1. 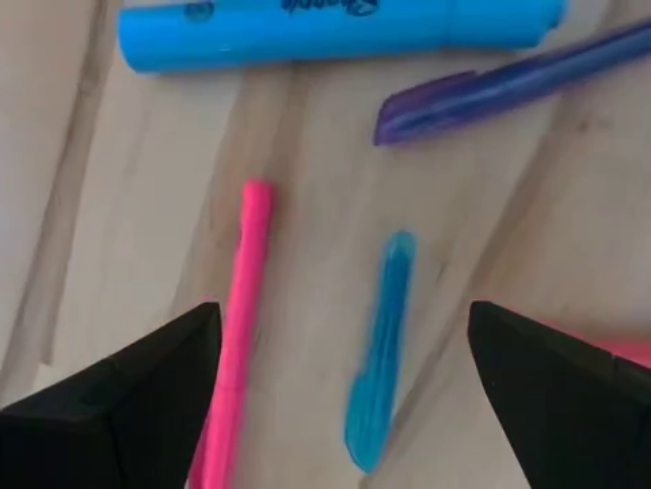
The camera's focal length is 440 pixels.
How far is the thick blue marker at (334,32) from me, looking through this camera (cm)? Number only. 12.0
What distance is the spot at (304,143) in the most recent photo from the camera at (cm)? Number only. 14.2
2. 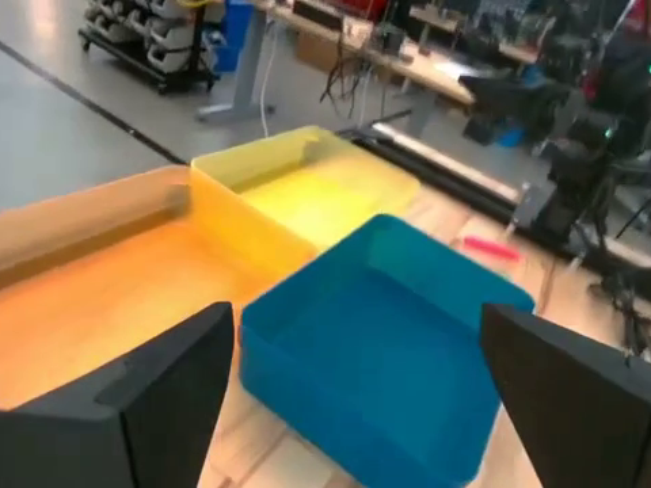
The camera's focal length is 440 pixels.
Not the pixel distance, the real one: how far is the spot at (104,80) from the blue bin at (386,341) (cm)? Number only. 312.8
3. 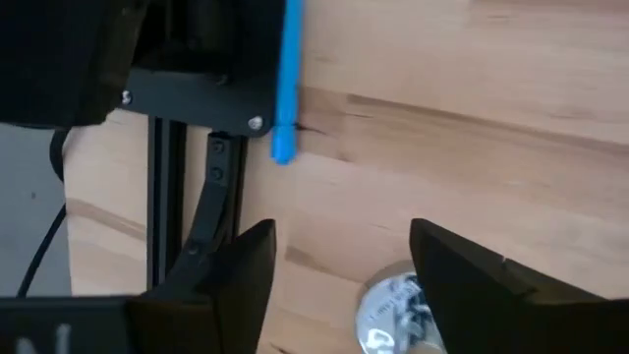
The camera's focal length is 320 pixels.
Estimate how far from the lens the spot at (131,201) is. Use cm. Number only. 28.7
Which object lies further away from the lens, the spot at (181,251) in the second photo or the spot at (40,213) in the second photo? spot at (181,251) in the second photo
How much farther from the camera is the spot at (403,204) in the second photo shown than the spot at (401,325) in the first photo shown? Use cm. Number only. 46.9
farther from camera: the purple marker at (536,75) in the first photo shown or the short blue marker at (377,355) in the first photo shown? short blue marker
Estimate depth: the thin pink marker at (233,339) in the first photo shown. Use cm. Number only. 15.4
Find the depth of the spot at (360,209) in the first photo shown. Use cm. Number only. 14.6
